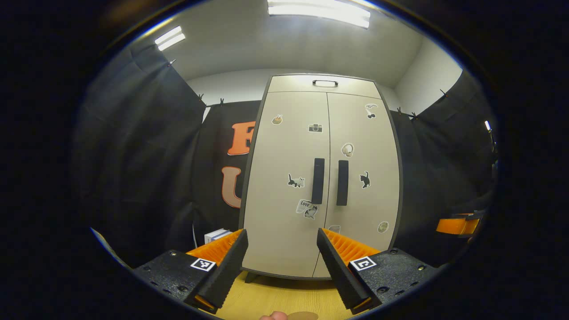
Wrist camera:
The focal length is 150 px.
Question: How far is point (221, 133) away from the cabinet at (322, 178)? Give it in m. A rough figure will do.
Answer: Approximately 0.91 m

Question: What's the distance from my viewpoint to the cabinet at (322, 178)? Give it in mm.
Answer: Approximately 380 mm

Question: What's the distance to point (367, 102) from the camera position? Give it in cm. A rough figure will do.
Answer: Approximately 44 cm

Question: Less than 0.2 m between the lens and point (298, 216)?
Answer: No

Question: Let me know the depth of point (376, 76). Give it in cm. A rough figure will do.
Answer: Approximately 134 cm

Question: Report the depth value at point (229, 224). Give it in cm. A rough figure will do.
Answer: Approximately 83 cm

